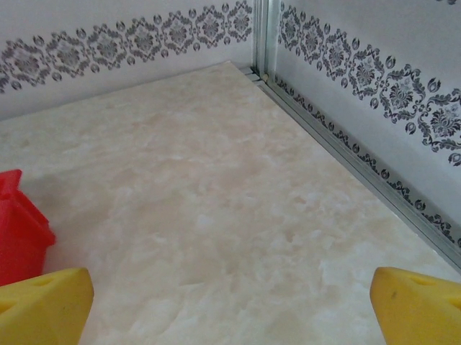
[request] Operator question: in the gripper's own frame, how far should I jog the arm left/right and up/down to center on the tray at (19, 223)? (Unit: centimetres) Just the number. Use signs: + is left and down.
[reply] (17.8, 6.7)
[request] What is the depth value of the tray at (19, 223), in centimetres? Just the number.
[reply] 23.7
